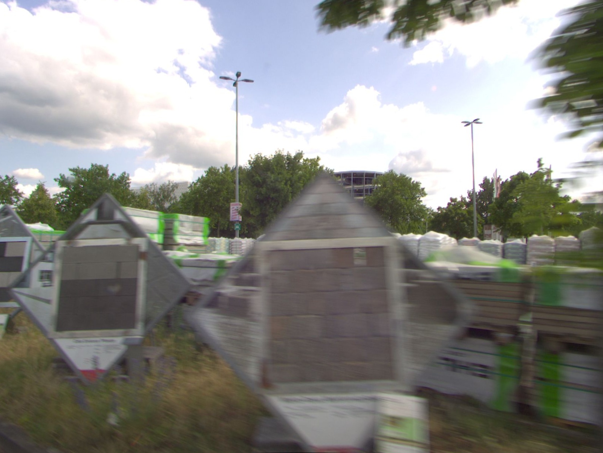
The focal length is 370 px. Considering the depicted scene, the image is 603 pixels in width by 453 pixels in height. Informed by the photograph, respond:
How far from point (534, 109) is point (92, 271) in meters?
3.80

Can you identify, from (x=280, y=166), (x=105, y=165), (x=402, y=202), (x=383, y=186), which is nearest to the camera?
(x=280, y=166)

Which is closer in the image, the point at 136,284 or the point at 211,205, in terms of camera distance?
the point at 136,284

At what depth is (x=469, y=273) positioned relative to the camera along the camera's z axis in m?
3.13

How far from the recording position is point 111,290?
356 cm

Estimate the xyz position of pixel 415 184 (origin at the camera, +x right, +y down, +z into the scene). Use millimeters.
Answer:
(19256, -6868, 62770)

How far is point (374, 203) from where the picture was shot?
59.9m

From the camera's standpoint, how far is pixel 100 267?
11.9 feet

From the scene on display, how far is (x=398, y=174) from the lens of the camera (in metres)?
60.3

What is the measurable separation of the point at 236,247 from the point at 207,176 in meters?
29.3

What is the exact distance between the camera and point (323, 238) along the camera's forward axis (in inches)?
95.2

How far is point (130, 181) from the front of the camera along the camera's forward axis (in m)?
47.2

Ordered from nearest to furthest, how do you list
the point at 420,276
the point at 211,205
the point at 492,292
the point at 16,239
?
the point at 420,276 → the point at 492,292 → the point at 16,239 → the point at 211,205

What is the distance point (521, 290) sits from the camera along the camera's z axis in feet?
9.58

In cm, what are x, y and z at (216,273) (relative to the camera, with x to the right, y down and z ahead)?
(-106, 56, 457)

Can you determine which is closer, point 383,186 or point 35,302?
point 35,302

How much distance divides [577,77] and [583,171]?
383 millimetres

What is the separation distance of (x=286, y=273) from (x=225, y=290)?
239 cm

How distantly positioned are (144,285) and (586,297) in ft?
12.1

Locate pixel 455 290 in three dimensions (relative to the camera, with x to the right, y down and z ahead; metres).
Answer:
(1.32, 0.52, 3.15)

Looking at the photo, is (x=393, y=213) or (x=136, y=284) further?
(x=393, y=213)

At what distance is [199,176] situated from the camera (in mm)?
48984

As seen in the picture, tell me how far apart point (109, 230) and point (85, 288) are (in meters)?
0.58
